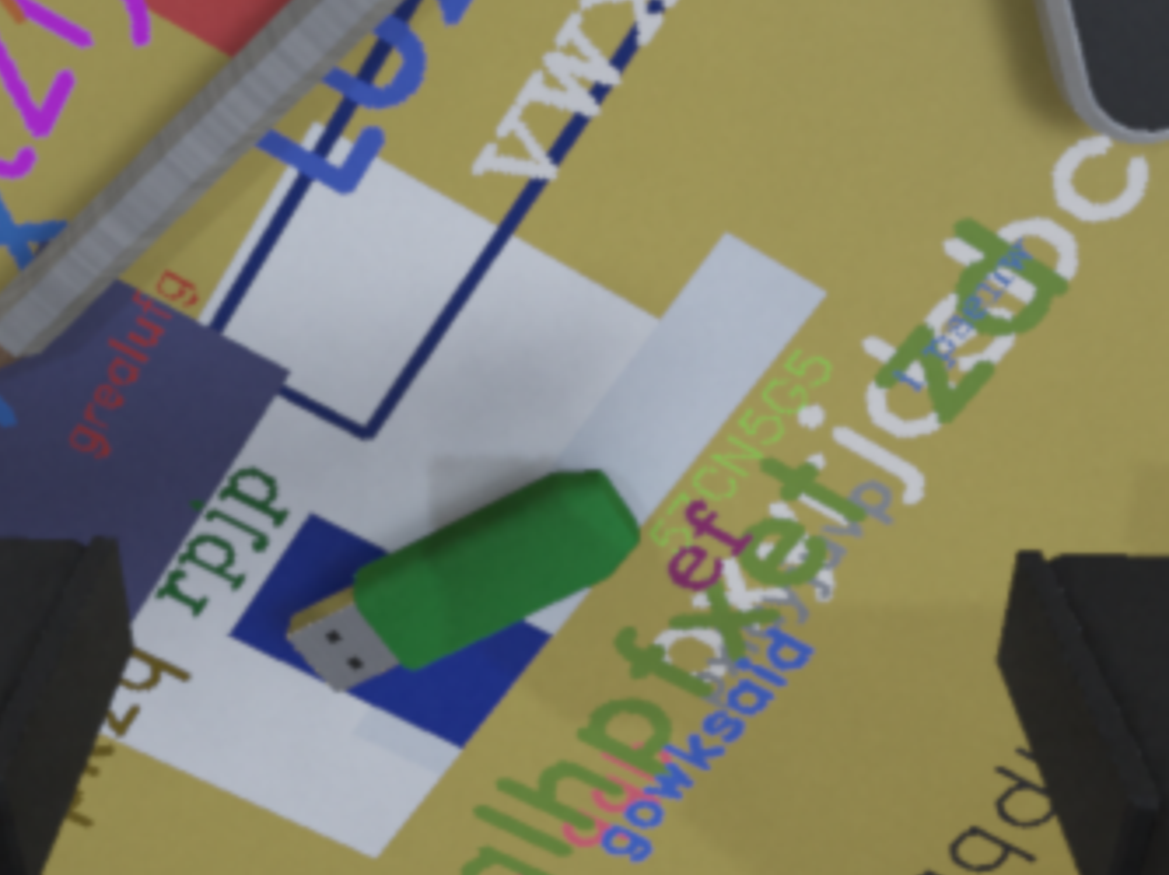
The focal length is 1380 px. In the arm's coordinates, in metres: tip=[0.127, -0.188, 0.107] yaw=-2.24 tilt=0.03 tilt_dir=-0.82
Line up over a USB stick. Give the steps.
USB stick: pixel (470, 579)
Spot straight below the gripper: (564, 277)
Error right in the picture ≈ -0.011 m
Error up in the picture ≈ -0.041 m
Picture right, in the arm's axes = (cos(yaw), sin(yaw)) = (cos(-2.24), sin(-2.24)) = (-0.620, -0.784)
Picture up, in the arm's axes = (-sin(yaw), cos(yaw)) = (0.784, -0.620)
Move = error right · picture right + error up · picture up = -0.011 · (-0.620, -0.784) + (-0.041) · (0.784, -0.620) = (-0.025, 0.034) m
Target = tip + move = (0.127, -0.188) + (-0.025, 0.034) = (0.102, -0.154) m
Distance to move = √((-0.025)² + 0.034²) = 0.042 m
Already lined up (within 0.02 m)? 0.042 ≥ 0.02, so no
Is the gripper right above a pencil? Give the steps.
Pencil: pixel (225, 120)
Spot straight below the gripper: (564, 277)
Error right in the picture ≈ -0.039 m
Error up in the picture ≈ 0.023 m
Picture right, in the arm's axes = (cos(yaw), sin(yaw)) = (cos(-2.24), sin(-2.24)) = (-0.620, -0.784)
Picture up, in the arm's axes = (-sin(yaw), cos(yaw)) = (0.784, -0.620)
Move = error right · picture right + error up · picture up = -0.039 · (-0.620, -0.784) + 0.023 · (0.784, -0.620) = (0.042, 0.016) m
Target = tip + move = (0.127, -0.188) + (0.042, 0.016) = (0.169, -0.172) m
Distance to move = √(0.042² + 0.016²) = 0.045 m
Lined up (within 0.02 m)? 0.045 ≥ 0.02, so no
